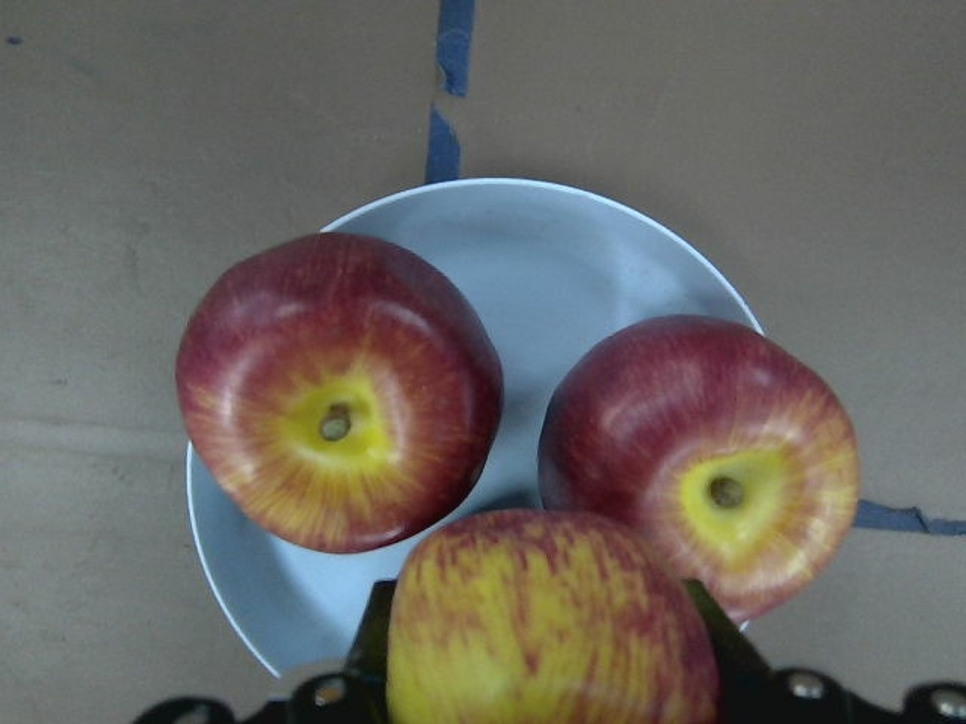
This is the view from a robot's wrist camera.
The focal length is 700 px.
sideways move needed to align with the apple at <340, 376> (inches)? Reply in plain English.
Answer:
The horizontal offset in the image from the tool tip to the apple at <340, 376> is 1.7 in left.
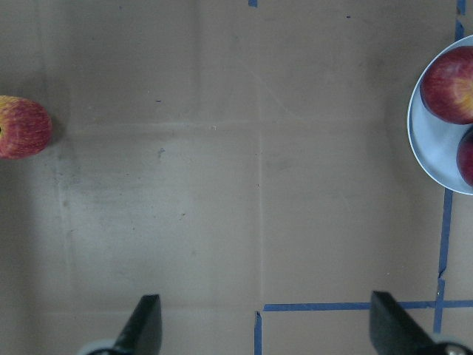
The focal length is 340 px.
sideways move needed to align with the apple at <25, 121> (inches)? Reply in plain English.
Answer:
The horizontal offset in the image from the tool tip to the apple at <25, 121> is 9.4 in left.
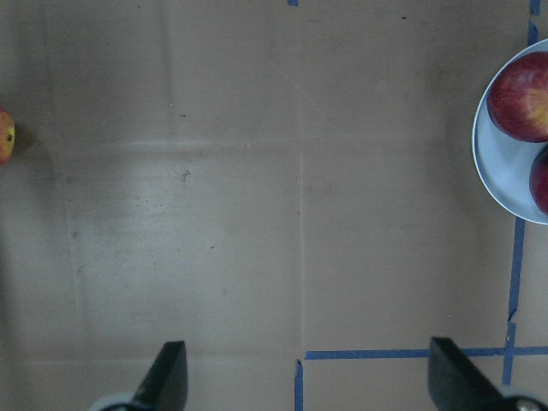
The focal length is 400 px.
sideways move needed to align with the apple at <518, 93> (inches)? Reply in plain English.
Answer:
The horizontal offset in the image from the tool tip to the apple at <518, 93> is 7.6 in right.
